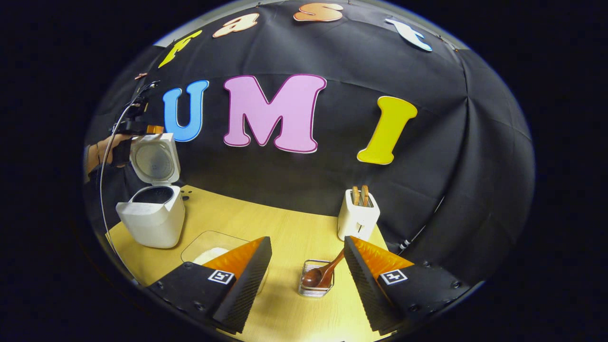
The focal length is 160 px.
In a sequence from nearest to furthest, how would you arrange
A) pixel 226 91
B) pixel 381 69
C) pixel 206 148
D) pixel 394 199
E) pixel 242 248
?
pixel 242 248, pixel 381 69, pixel 226 91, pixel 206 148, pixel 394 199

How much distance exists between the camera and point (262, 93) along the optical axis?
1.371ft

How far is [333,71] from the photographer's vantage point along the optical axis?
377 mm

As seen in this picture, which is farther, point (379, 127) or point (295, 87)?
point (379, 127)

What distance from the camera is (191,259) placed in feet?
0.88

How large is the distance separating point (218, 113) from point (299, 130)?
318 millimetres

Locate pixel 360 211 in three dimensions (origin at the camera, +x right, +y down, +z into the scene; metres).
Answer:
(0.180, 0.135, 0.461)

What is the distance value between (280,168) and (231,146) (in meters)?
0.22

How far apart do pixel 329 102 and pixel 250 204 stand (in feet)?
1.99

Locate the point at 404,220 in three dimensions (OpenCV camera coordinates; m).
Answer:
(0.481, 0.248, 0.590)

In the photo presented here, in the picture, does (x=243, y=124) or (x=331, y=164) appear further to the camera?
(x=331, y=164)

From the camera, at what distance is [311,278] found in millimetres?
255

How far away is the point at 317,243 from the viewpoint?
498 mm

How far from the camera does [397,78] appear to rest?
1.166 ft

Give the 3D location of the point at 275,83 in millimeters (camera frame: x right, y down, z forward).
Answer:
(-94, -333, 403)

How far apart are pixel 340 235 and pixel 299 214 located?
0.761 feet

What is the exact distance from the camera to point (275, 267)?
1.214 feet

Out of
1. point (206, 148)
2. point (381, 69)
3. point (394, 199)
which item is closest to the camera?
point (381, 69)

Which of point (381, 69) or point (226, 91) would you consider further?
point (226, 91)

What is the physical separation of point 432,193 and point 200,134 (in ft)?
3.44

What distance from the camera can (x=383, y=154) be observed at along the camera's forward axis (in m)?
0.53

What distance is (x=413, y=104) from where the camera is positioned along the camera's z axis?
39.3 centimetres

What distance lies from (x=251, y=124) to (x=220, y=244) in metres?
0.45
